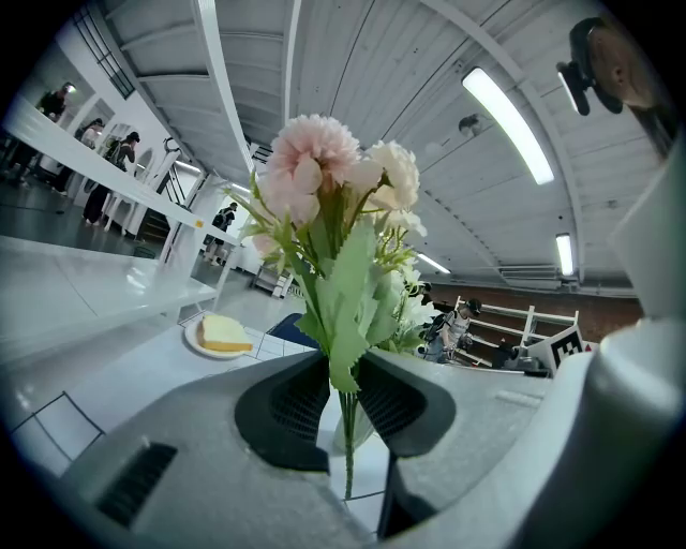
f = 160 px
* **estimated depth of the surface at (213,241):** 350.2 centimeters
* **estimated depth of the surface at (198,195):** 102.5 centimeters
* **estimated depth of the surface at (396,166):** 9.5 centimeters
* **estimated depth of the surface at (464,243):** 299.5 centimeters
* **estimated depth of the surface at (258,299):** 373.9 centimeters
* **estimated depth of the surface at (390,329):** 10.3 centimeters
